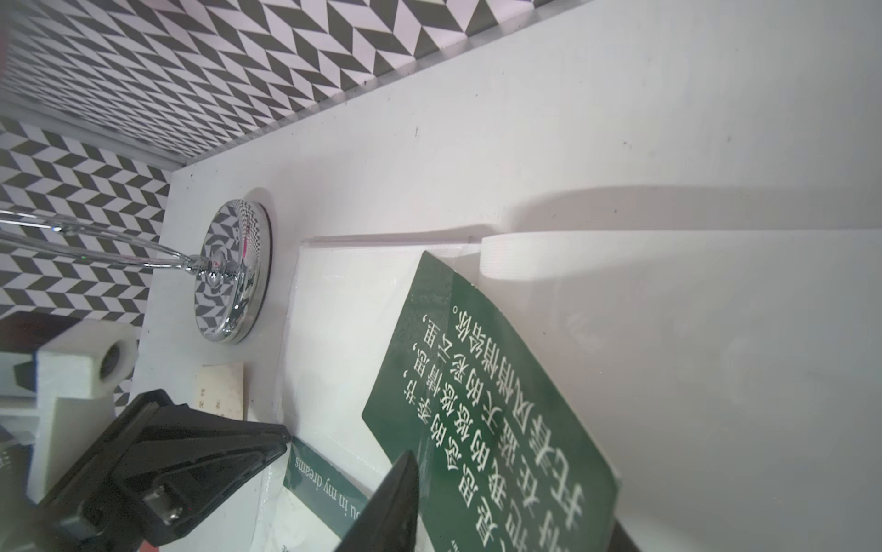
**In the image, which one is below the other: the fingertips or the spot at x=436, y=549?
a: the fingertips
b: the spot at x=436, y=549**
b

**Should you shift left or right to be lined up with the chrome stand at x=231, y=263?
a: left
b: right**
a

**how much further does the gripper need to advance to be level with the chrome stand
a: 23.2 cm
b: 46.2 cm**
a

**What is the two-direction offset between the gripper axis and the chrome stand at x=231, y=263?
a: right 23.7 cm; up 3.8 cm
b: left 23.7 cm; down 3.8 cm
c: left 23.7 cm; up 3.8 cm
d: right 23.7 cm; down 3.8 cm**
b

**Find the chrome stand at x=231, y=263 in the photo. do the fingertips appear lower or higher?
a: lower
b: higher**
a

